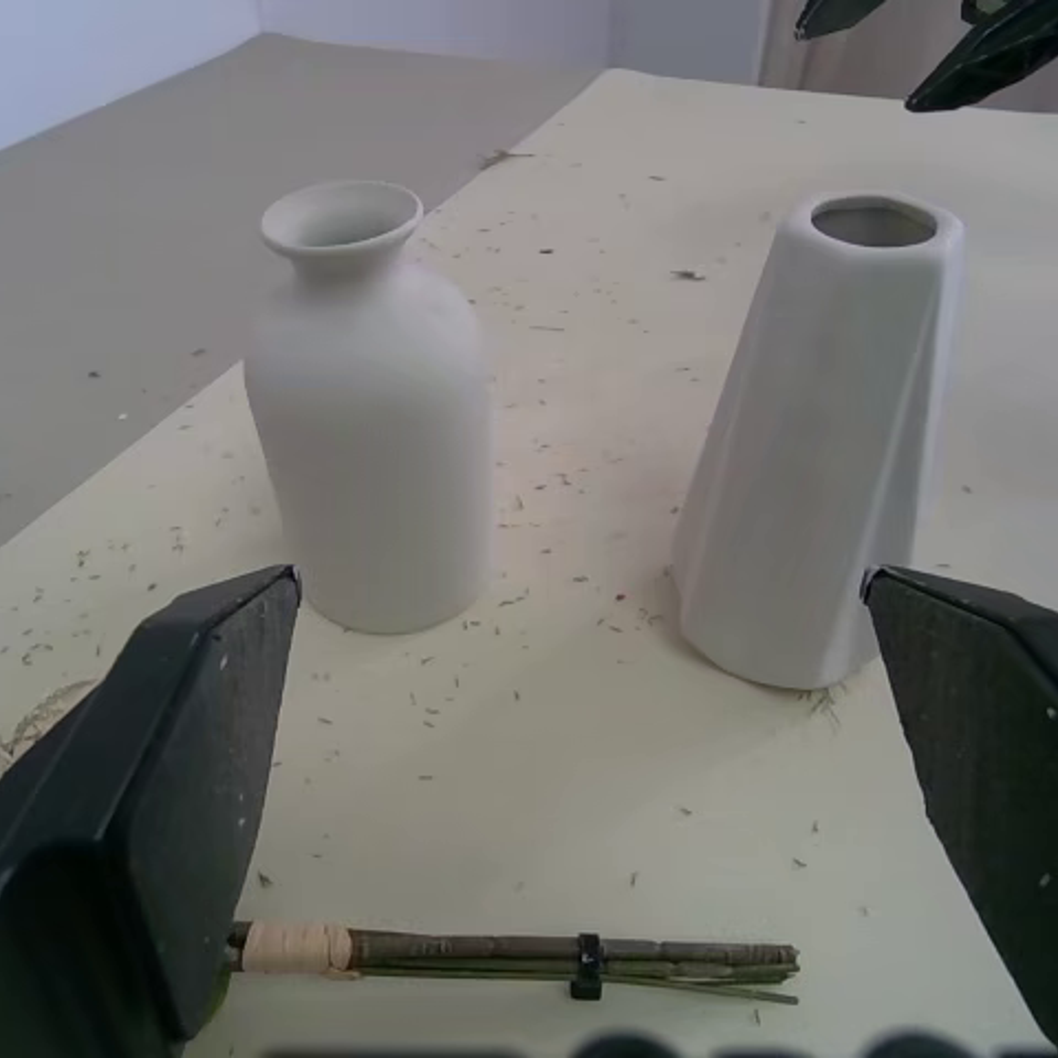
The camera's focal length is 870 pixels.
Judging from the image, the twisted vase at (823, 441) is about 5.8 inches long.
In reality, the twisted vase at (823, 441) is 2.3 inches wide.
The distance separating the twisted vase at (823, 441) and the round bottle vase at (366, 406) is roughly 4.9 inches.
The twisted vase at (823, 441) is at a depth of 8.9 inches.
